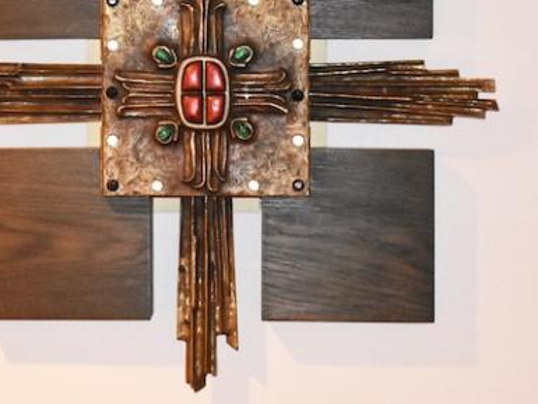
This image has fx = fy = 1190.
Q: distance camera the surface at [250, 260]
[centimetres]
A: I'd say 132.7cm.
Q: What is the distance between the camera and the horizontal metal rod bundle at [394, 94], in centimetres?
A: Depth: 126.3cm.
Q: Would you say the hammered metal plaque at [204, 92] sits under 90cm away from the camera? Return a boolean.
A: False
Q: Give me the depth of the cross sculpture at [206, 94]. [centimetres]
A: Around 122.3cm.
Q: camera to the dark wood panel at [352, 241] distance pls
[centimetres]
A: Estimated at 129.5cm.
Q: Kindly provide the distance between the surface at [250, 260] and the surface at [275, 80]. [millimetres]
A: About 221mm.
